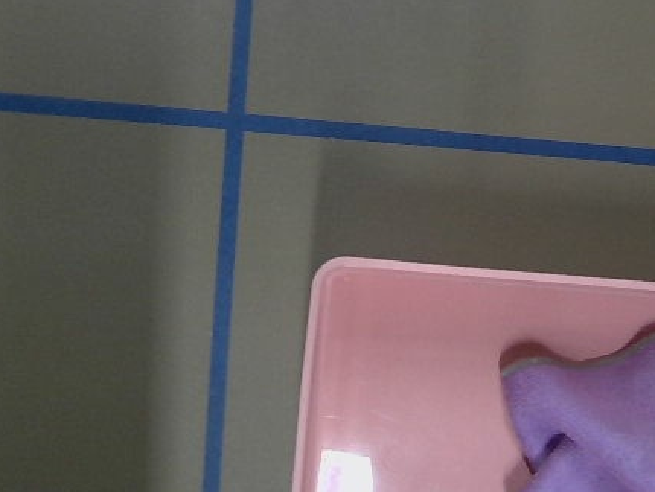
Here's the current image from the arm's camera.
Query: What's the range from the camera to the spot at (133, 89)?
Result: 41.3 cm or so.
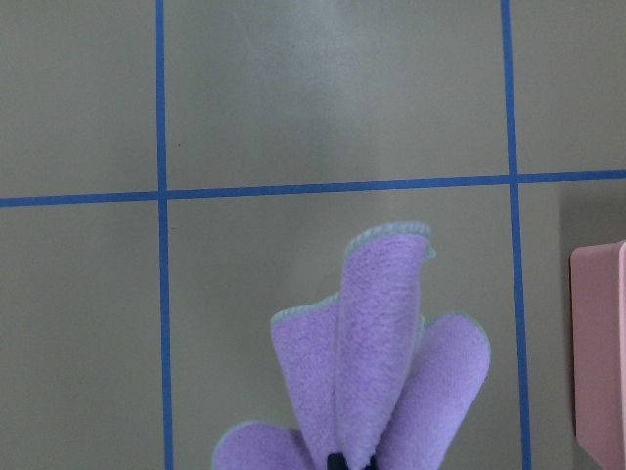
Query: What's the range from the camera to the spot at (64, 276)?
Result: 52.0 cm or so.
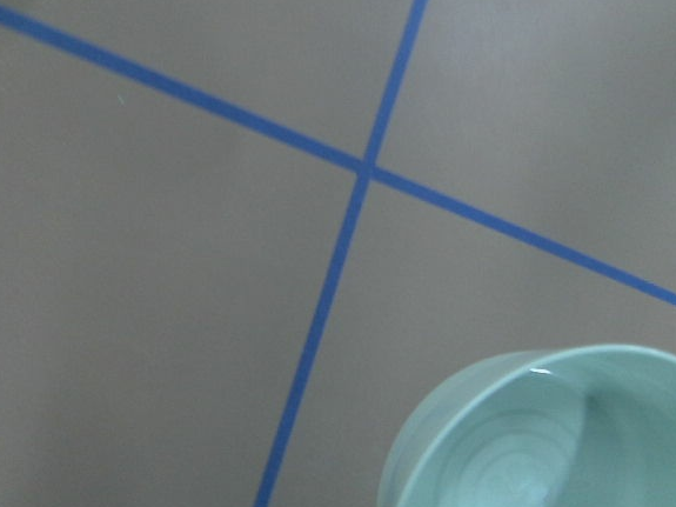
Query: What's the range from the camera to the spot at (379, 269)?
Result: 39.5 cm or so.
